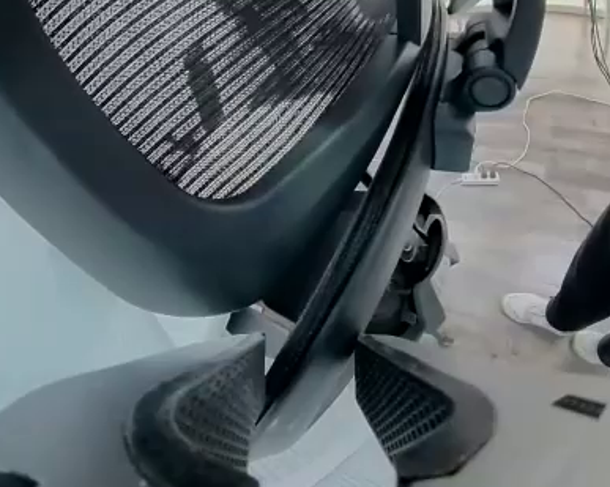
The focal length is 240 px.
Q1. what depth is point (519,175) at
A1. I'd estimate 89.6 cm.

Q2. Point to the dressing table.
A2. I can't answer that: there isn't a dressing table in the photo.

